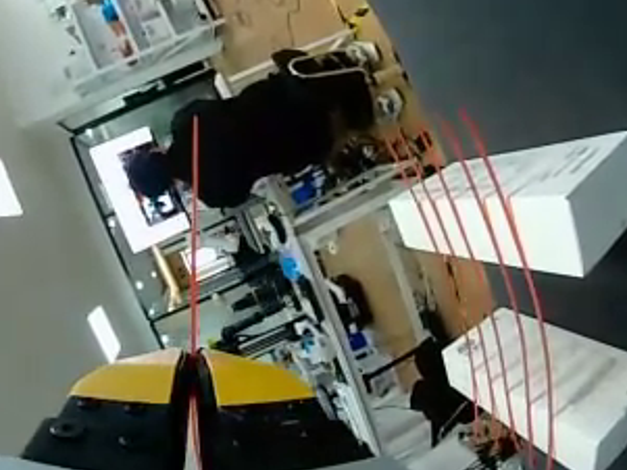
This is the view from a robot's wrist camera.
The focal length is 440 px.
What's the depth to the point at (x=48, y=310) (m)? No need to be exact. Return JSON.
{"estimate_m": 3.3}
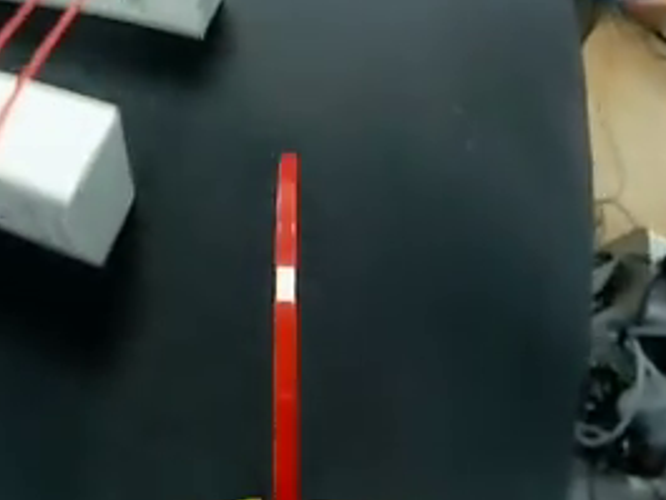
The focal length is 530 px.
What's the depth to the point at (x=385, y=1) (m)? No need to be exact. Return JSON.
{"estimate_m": 0.5}
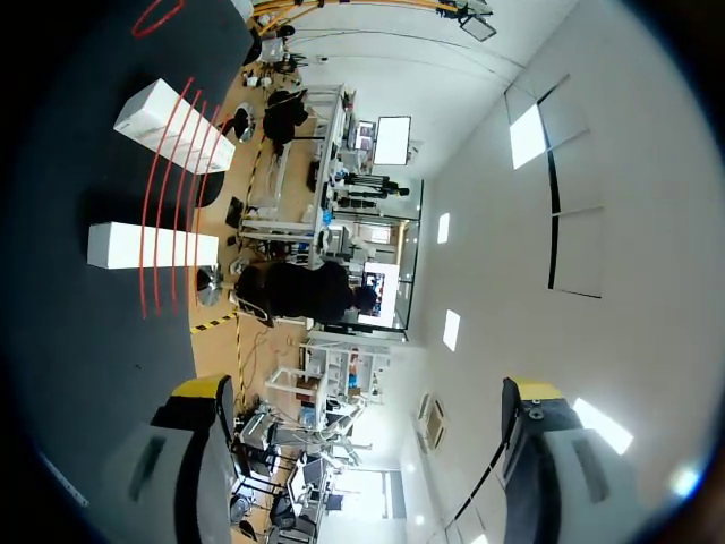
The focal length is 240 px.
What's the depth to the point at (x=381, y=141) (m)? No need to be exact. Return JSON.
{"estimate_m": 2.3}
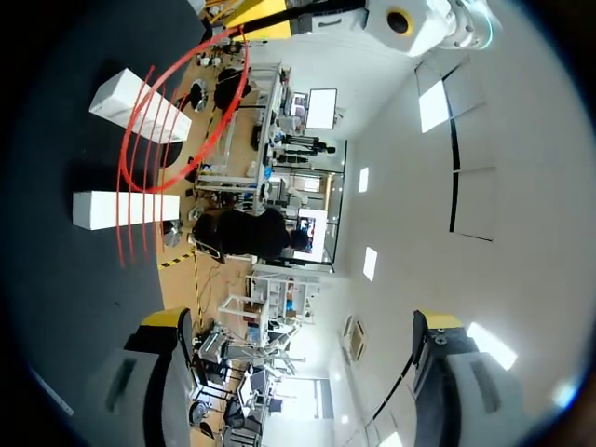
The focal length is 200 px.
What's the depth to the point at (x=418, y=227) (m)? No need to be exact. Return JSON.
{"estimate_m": 2.2}
